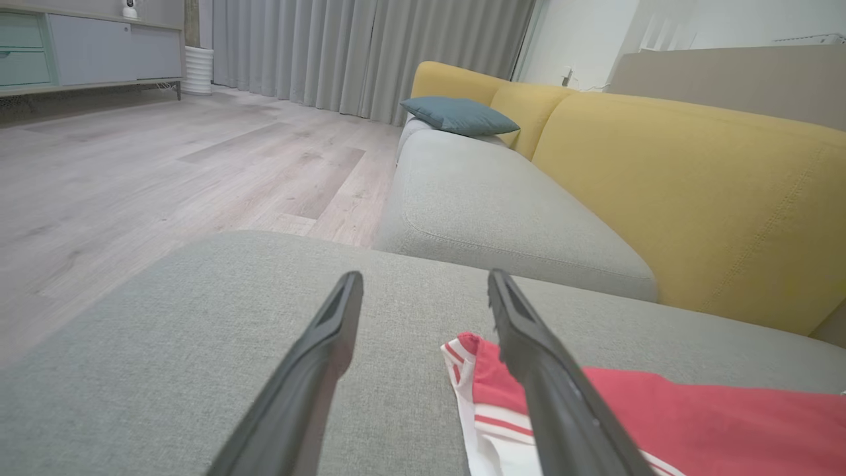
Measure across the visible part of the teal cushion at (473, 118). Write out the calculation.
Real size ≈ 64.1 cm
Opposite edges: (401, 102), (518, 128)
Size in the image = √((518 - 401)² + (128 - 102)²) = 120 px
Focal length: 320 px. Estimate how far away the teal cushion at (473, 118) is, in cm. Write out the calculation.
Depth = focal length × real size / size in the image = 320 × 64.1 / 120 = 170.9 cm
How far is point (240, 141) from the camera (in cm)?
184.0
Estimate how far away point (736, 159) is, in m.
0.578
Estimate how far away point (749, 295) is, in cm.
56.4
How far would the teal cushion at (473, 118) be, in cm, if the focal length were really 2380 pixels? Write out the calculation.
Depth = focal length × real size / size in the image = 2380 × 64.1 / 120 = 1271.3 cm
